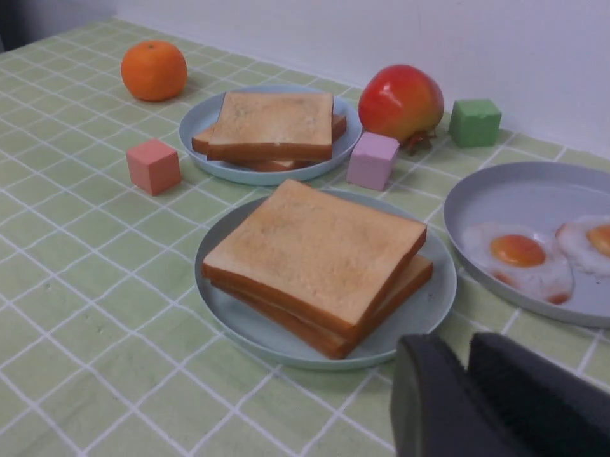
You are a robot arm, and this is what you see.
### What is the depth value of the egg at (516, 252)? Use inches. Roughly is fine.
17

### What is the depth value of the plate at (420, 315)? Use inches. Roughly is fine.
16

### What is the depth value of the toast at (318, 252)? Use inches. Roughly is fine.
15

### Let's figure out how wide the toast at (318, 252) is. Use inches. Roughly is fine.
4

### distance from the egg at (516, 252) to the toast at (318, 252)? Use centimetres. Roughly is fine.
16

